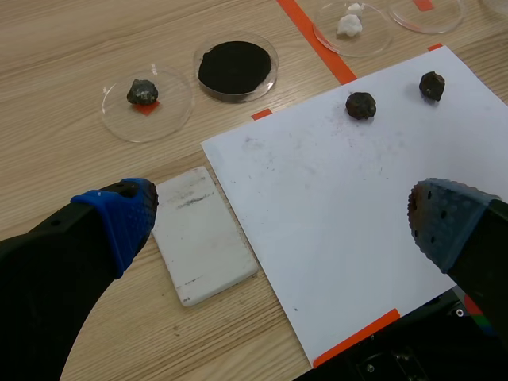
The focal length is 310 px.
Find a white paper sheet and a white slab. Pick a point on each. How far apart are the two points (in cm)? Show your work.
White paper sheet: at (341, 206), depth ≈ 27.1 cm
White slab: at (202, 233), depth ≈ 25.1 cm
Gap in the image plane ≈ 11.9 cm
Depth gap = 27.1 - 25.1 = 2.0 cm
Total distance = √(gap in the image plane² + depth gap²) = √(11.9² + 2.0²) = 12.1 cm
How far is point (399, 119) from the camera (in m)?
0.31
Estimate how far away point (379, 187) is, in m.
0.28
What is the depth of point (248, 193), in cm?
27.7
